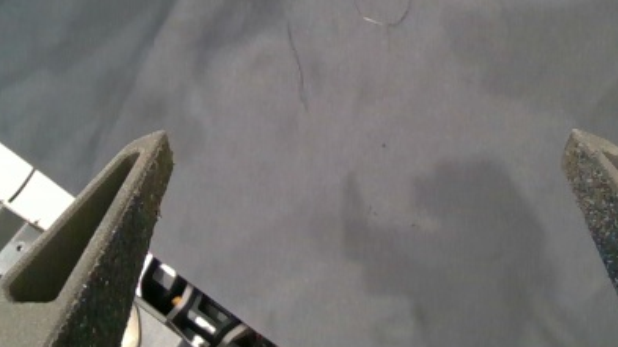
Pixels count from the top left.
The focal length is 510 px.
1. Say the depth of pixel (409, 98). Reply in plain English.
From where the picture was taken, pixel (409, 98) is about 13.6 inches away.
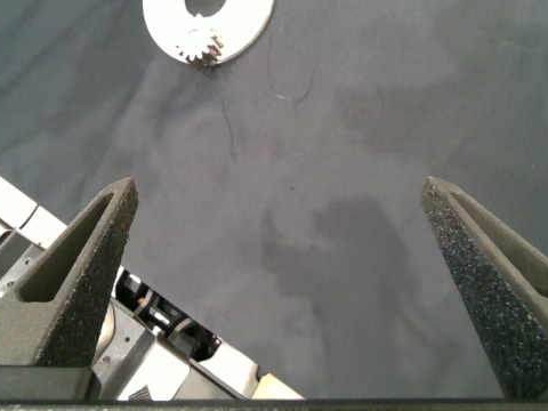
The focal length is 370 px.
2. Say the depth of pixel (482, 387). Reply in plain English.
From where the picture was taken, pixel (482, 387) is about 12.9 inches away.
